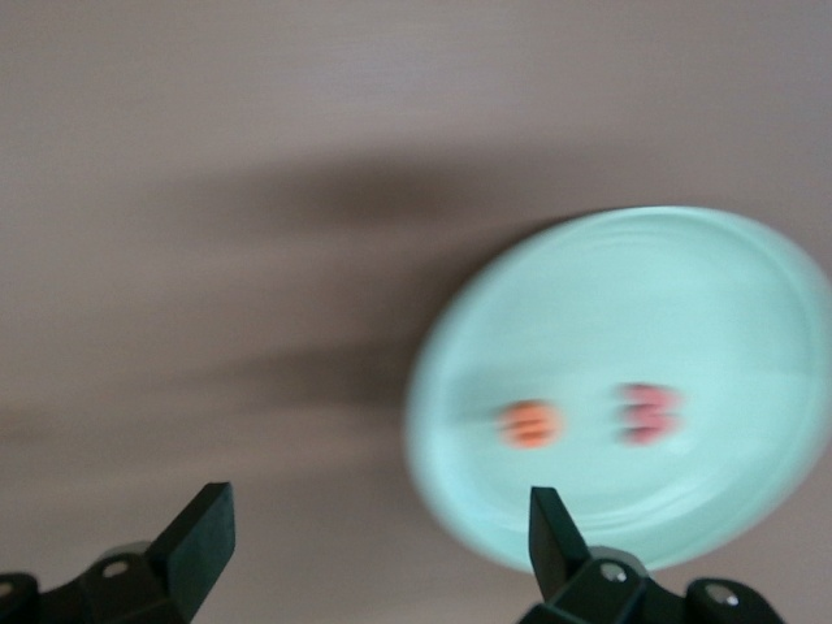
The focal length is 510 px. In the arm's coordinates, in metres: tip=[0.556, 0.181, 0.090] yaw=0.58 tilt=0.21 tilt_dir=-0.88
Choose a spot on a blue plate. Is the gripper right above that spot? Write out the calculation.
Blue plate: pixel (633, 363)
Spot straight below the gripper: (391, 374)
Offset right in the image ≈ 0.122 m
Offset up in the image ≈ 0.005 m
Image right, in the arm's axes = (cos(yaw), sin(yaw)) = (cos(0.58), sin(0.58)) = (0.836, 0.548)
Image up, in the arm's axes = (-sin(yaw), cos(yaw)) = (-0.548, 0.836)
Move = offset right · image right + offset up · image up = 0.122 · (0.836, 0.548) + 0.005 · (-0.548, 0.836) = (0.099, 0.071) m
Target = tip + move = (0.556, 0.181) + (0.099, 0.071) = (0.655, 0.252) m
Distance to move = √(0.099² + 0.071²) = 0.122 m
Lined up (within 0.02 m)? 0.122 ≥ 0.02, so no
